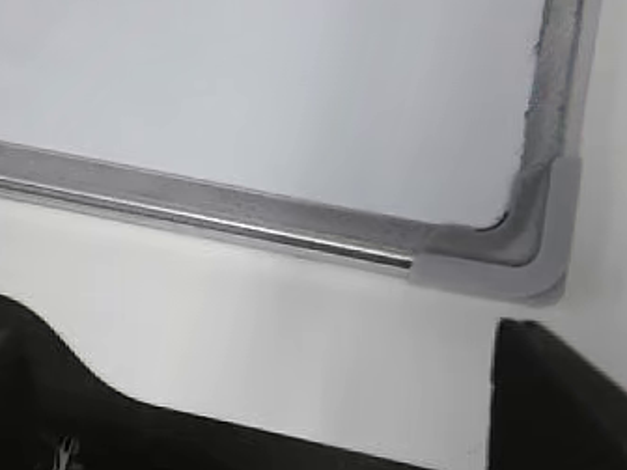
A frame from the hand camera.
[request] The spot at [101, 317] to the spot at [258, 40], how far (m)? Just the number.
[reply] 0.112
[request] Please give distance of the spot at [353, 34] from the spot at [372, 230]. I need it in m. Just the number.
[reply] 0.073
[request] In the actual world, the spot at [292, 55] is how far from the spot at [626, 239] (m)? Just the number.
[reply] 0.129
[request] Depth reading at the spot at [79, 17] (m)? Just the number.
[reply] 0.330
